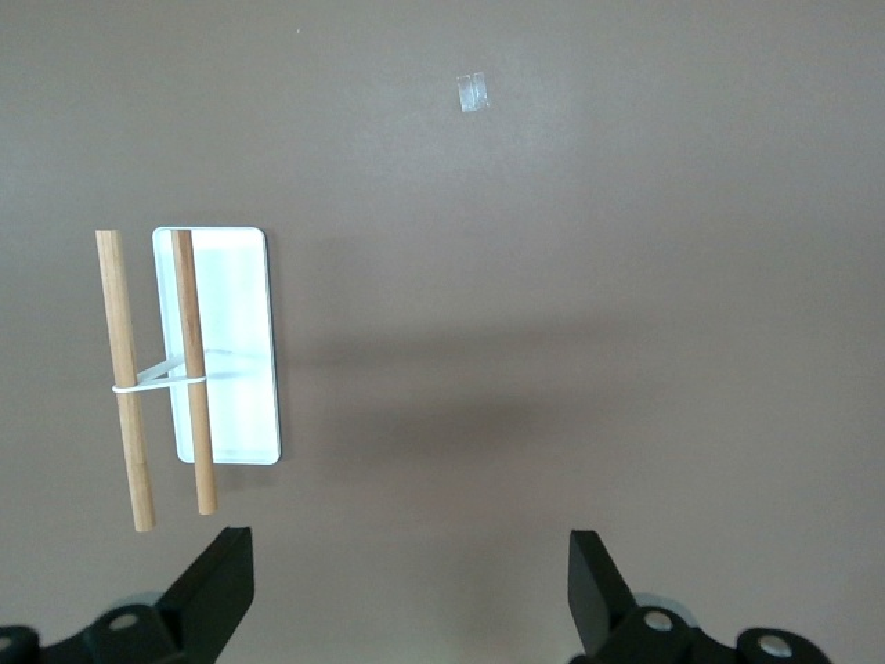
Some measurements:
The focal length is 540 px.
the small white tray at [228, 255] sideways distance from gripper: 0.197 m left
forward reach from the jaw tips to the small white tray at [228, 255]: 0.354 m
